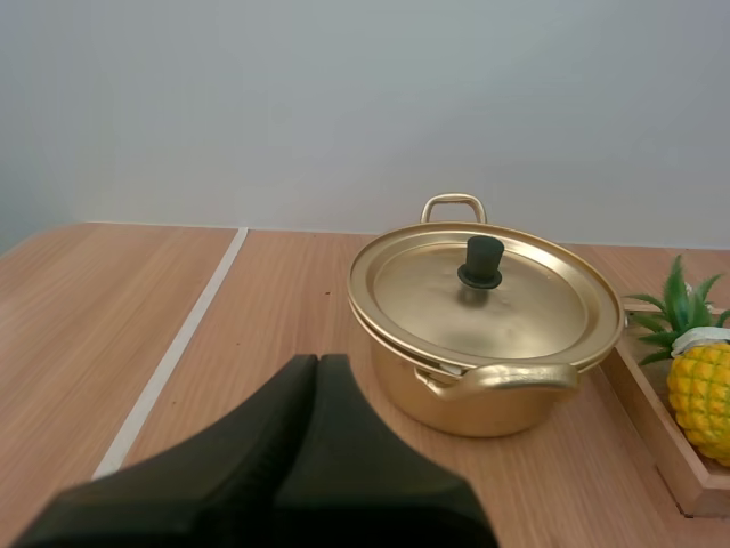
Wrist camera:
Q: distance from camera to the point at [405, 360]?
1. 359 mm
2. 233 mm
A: 2. 233 mm
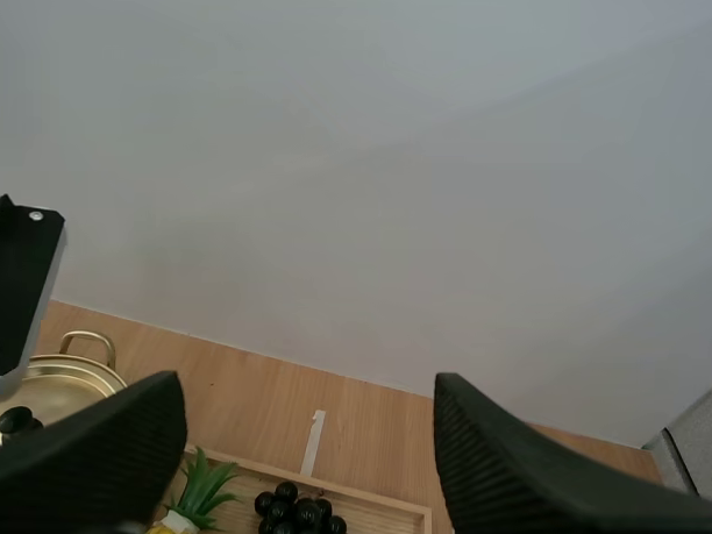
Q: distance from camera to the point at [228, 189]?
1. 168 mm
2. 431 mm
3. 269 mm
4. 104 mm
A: 2. 431 mm
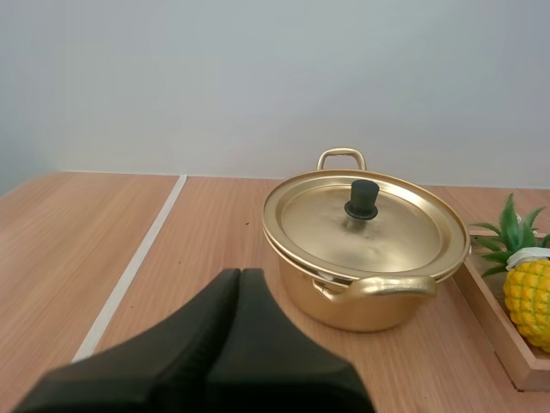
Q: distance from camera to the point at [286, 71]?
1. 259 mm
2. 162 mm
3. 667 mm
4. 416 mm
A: 4. 416 mm
